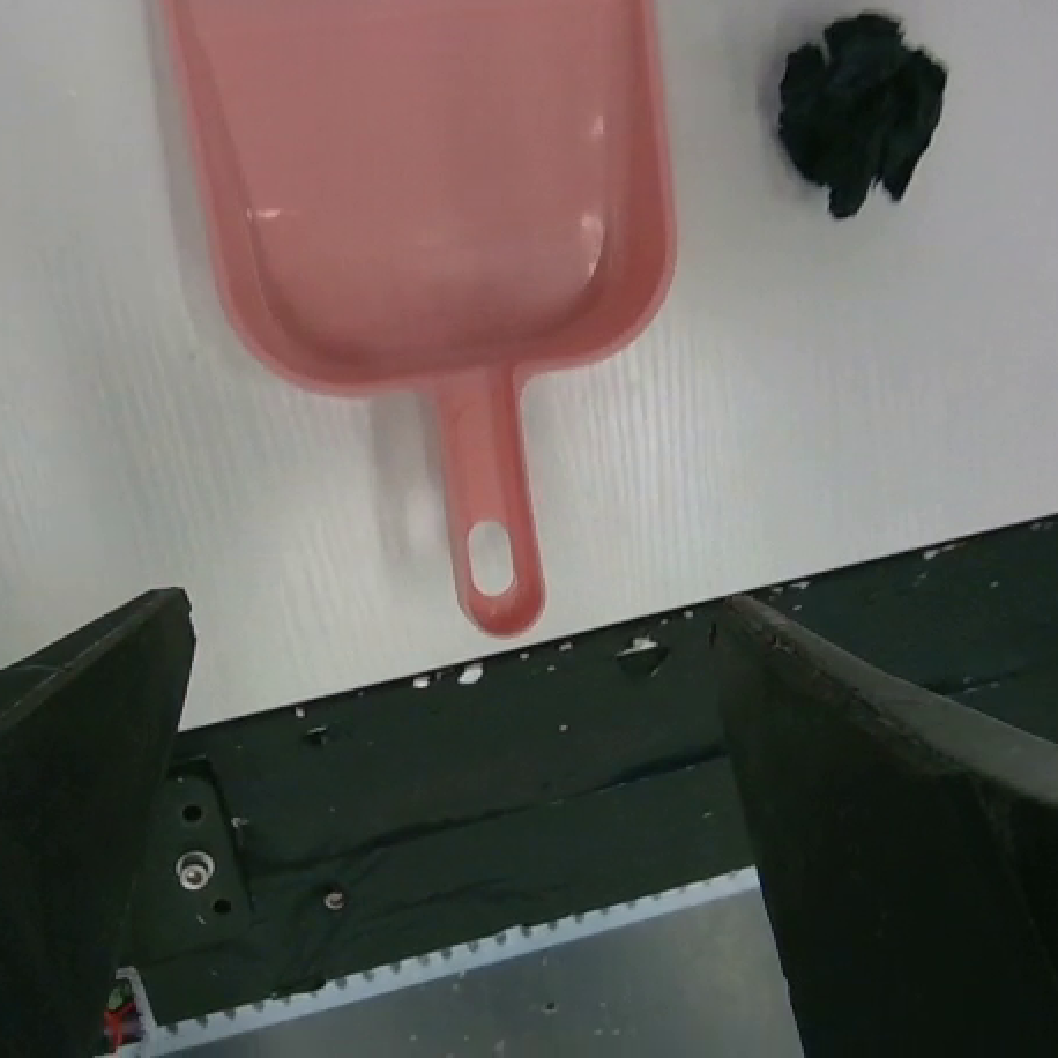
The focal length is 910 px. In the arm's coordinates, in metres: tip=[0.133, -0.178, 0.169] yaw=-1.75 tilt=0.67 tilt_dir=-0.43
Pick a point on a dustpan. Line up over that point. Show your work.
Dustpan: pixel (428, 181)
Where the gripper would land: (358, 458)
Offset right in the image ≈ 0.025 m
Offset up in the image ≈ 0.089 m
Image right, in the arm's axes = (cos(yaw), sin(yaw)) = (cos(-1.75), sin(-1.75)) = (-0.178, -0.984)
Image up, in the arm's axes = (-sin(yaw), cos(yaw)) = (0.984, -0.178)
Move = offset right * image right + offset up * image up = 0.025 * (-0.178, -0.984) + 0.089 * (0.984, -0.178) = (0.083, -0.040) m
Target = tip + move = (0.133, -0.178) + (0.083, -0.040) = (0.216, -0.218) m
Distance to move = sqrt(0.083^2 + (-0.040)^2) = 0.092 m
Lined up before the move (within 0.02 m)? 0.092 >= 0.02, so no
